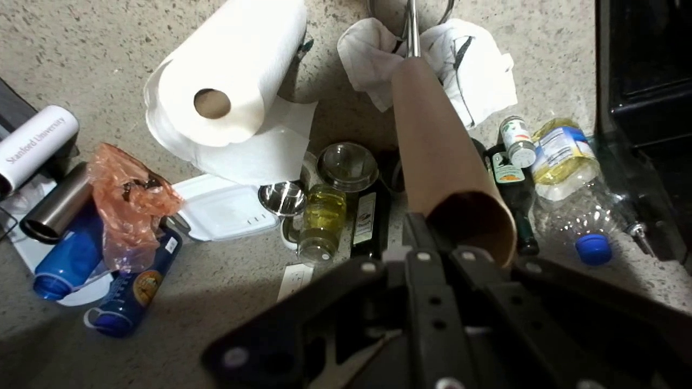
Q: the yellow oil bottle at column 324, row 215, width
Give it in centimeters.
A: 8.3 centimeters
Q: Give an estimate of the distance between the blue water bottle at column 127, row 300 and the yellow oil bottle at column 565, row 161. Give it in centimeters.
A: 92.2 centimeters
